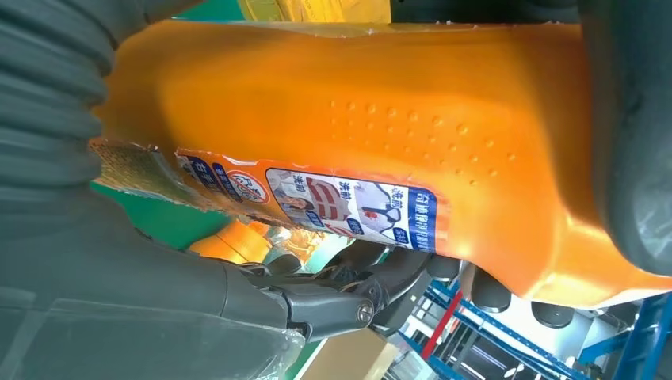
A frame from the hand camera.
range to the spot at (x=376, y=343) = 80.7 cm.
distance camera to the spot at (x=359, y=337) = 81.3 cm.
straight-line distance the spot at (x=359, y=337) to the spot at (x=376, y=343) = 4.3 cm.
